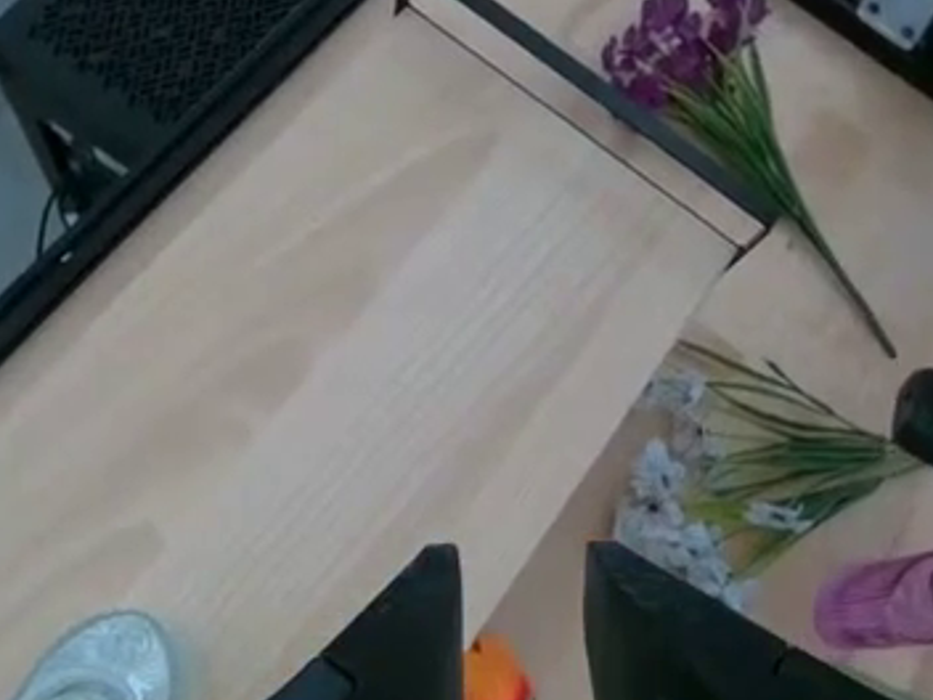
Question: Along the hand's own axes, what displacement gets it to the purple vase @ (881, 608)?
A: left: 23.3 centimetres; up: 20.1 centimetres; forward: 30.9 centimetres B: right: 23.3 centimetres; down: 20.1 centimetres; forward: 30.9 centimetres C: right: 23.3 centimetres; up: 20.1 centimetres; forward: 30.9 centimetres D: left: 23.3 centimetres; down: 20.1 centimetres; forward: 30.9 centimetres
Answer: B

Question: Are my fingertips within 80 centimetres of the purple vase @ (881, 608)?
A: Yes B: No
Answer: A

